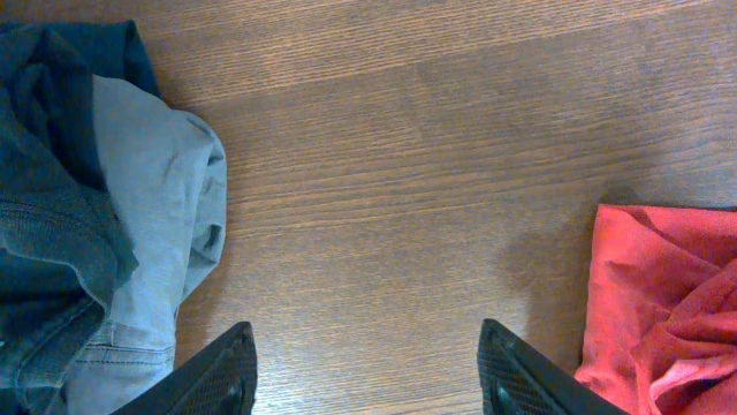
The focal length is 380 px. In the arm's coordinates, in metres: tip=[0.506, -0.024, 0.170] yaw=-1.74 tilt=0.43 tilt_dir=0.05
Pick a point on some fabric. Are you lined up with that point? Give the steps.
Fabric: at (669, 241)
Where the gripper would land: (391, 246)
Offset right in the image: about 0.181 m
Offset up in the image: about 0.010 m
Image right, in the arm's axes = (cos(yaw), sin(yaw)) = (cos(-1.74), sin(-1.74)) = (-0.168, -0.986)
Image up, in the arm's axes = (-sin(yaw), cos(yaw)) = (0.986, -0.168)
Move = offset right * image right + offset up * image up = 0.181 * (-0.168, -0.986) + 0.010 * (0.986, -0.168) = (-0.021, -0.180) m
Target = tip + move = (0.506, -0.024) + (-0.021, -0.180) = (0.485, -0.204) m
Distance to move = sqrt((-0.021)^2 + (-0.180)^2) = 0.181 m
Lined up (within 0.02 m)? 0.181 >= 0.02, so no
